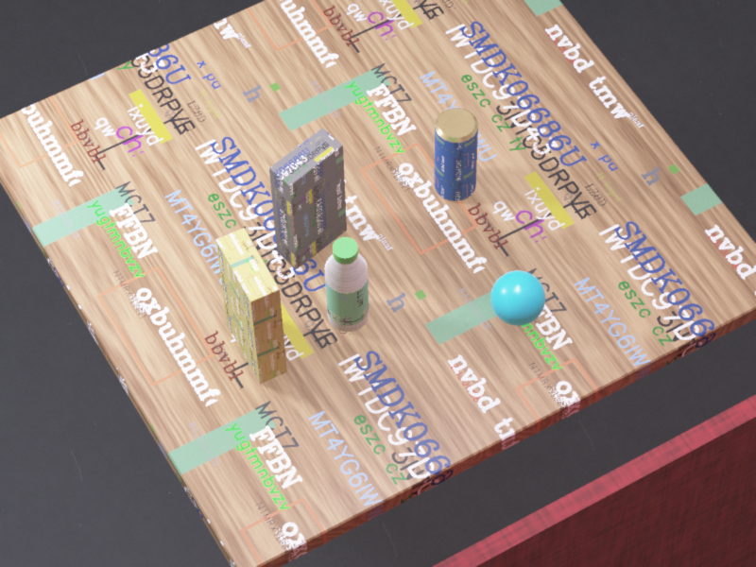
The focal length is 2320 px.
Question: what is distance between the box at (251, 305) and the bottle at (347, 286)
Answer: About 0.5 feet.

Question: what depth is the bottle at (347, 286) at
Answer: About 9.0 feet.

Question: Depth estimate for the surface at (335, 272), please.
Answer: About 9.0 feet.

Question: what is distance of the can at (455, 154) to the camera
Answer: About 9.4 feet.

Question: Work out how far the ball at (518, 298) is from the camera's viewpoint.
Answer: About 9.1 feet.

